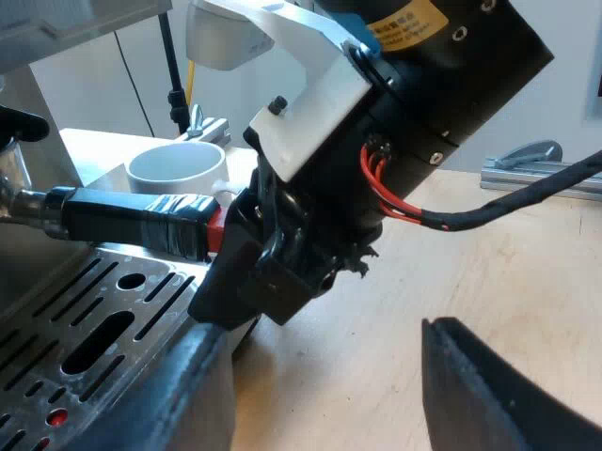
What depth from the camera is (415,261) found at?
49.0cm

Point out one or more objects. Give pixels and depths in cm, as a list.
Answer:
- white mug (179, 169): 50.7 cm
- slotted drip tray (86, 330): 35.2 cm
- wooden table (489, 272): 47.2 cm
- clamp (536, 169): 57.3 cm

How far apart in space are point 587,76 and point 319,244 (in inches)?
43.67

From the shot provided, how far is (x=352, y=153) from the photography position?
0.221 meters

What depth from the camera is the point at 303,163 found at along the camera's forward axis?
0.731 feet

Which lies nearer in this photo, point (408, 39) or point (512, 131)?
point (408, 39)

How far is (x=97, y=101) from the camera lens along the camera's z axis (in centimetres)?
146.3

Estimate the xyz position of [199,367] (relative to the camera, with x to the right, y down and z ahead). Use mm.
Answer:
(-19, 22, 99)

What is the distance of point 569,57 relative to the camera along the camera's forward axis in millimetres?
1131

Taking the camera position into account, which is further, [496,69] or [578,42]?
[578,42]

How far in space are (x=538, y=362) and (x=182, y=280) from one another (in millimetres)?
245

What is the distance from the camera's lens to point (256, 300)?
0.239 m

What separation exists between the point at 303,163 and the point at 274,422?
0.195m

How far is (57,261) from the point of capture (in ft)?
1.343

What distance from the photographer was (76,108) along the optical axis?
1.475 meters

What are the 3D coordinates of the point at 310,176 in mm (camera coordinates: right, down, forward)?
(1, -25, 227)

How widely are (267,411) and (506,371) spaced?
0.289 m

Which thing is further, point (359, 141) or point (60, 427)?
point (60, 427)
